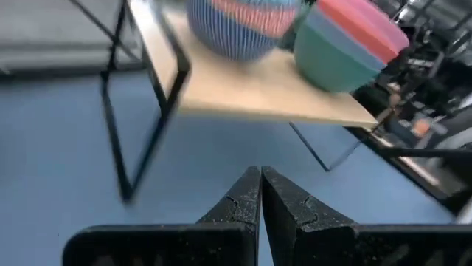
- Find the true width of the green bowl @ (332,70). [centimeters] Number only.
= 6.7
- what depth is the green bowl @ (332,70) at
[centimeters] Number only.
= 35.6
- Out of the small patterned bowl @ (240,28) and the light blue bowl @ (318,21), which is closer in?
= small patterned bowl
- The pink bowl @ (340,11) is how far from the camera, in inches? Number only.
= 12.1
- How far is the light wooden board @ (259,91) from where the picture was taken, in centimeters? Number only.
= 28.1
